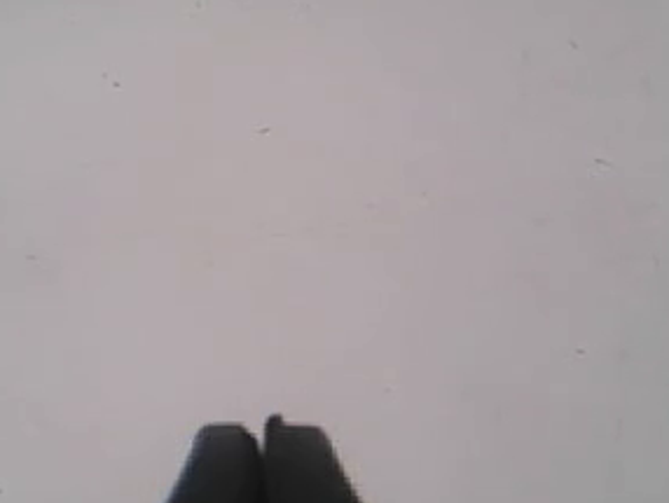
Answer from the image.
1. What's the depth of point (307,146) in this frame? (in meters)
0.358 m
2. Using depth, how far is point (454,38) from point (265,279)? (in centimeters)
13.7 cm
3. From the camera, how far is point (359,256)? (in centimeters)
32.5 cm
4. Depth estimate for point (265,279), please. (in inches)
12.4 in
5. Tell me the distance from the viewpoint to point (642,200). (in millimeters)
348 mm
